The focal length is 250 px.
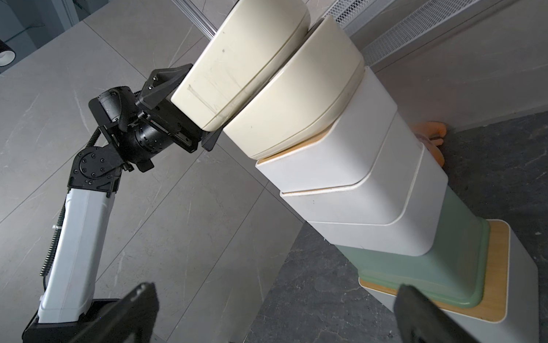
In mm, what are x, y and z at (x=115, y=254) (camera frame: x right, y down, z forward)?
(-431, 207, 696)

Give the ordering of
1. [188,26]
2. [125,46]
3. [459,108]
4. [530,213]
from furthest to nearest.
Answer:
[188,26], [125,46], [459,108], [530,213]

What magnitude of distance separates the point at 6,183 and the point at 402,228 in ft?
2.809

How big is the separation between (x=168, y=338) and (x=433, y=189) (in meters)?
0.784

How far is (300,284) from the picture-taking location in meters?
0.720

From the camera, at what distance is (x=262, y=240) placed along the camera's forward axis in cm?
89.4

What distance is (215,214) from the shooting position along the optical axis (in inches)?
32.71

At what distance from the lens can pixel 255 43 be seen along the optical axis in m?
0.237

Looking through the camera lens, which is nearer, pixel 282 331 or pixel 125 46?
pixel 282 331

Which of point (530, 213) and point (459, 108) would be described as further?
point (459, 108)

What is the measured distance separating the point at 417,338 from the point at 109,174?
42.5cm

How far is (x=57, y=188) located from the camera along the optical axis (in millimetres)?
654

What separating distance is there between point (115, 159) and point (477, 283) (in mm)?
519

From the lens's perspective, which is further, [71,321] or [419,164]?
[71,321]

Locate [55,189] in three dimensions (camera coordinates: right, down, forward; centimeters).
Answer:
(-56.4, 4.1, 65.3)

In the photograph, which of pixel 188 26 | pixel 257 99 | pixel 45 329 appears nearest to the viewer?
pixel 257 99

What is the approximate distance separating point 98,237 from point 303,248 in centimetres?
57.7

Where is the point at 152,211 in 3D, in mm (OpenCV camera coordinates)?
(-359, 108, 747)

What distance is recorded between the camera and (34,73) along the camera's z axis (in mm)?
653

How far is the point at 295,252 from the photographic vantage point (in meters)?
0.834

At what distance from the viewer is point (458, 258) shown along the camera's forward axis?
302 mm

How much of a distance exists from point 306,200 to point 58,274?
14.04 inches

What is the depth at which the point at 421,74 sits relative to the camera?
0.587 m
